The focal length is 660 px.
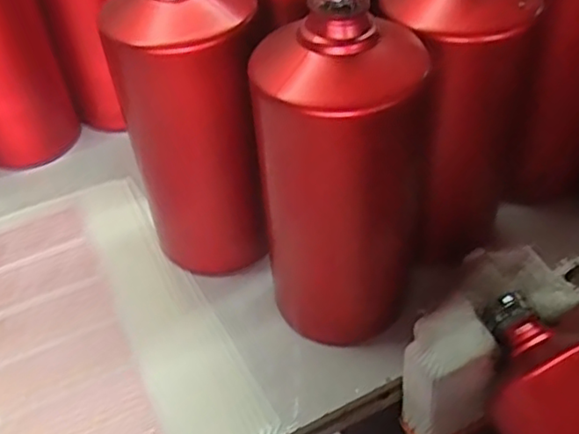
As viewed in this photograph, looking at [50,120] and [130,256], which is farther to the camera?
[50,120]

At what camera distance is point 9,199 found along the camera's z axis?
0.496 meters

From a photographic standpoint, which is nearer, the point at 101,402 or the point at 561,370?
the point at 561,370

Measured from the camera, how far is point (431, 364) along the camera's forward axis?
33.2cm

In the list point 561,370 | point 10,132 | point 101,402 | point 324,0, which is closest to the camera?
point 324,0

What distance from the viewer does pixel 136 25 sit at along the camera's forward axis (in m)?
0.326

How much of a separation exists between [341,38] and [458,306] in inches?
6.49

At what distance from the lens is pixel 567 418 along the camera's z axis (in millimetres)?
300

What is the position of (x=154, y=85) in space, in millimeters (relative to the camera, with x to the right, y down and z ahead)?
(-70, -68, 342)

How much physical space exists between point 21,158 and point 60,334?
0.182 metres

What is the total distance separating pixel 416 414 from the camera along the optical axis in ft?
1.186

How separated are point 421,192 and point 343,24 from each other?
0.129m

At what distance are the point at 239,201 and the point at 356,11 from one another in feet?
0.510

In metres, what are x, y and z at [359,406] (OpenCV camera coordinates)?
(0.039, 0.106, 0.364)

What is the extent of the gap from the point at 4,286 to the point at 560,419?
33.9 centimetres

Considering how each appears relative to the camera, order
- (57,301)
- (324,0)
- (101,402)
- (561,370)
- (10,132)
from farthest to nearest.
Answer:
(10,132) → (57,301) → (101,402) → (561,370) → (324,0)

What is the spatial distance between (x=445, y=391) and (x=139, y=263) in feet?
0.708

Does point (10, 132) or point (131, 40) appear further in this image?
point (10, 132)

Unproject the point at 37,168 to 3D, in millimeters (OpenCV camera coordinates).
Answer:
(-197, -38, 518)

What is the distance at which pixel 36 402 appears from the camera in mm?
364

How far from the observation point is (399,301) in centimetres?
39.1

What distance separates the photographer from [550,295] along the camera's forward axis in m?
0.363

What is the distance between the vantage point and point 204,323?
39.8 centimetres
